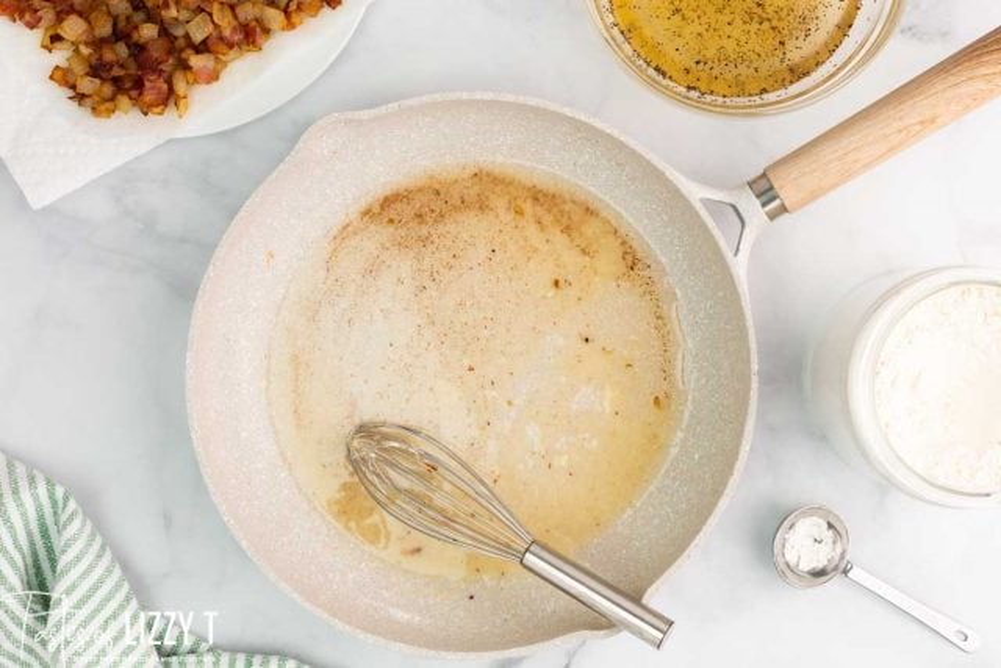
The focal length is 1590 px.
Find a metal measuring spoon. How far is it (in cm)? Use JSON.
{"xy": [861, 576], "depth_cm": 76.4}
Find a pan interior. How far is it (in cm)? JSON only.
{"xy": [310, 221], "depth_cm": 75.1}
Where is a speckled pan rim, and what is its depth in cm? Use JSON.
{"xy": [748, 330], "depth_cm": 71.3}
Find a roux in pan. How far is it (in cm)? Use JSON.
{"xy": [482, 355], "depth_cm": 75.9}
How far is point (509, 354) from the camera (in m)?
0.758
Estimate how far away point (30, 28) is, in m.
0.736
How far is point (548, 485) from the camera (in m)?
0.757
